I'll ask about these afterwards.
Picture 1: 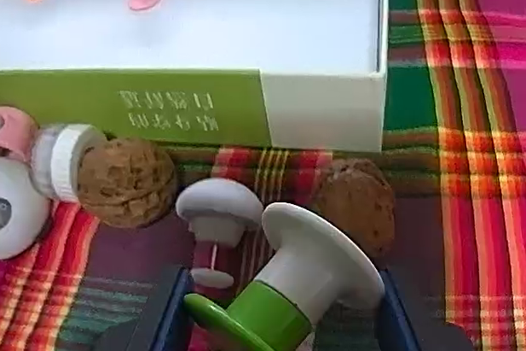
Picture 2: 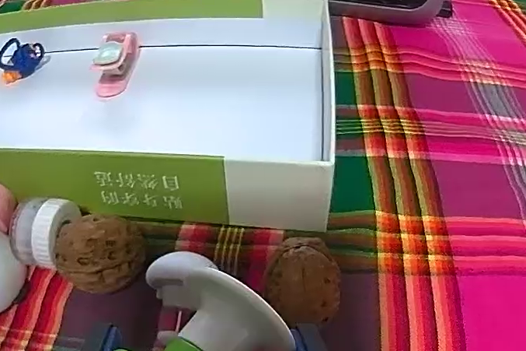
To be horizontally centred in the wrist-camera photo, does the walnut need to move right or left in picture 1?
right
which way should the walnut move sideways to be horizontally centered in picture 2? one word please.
right
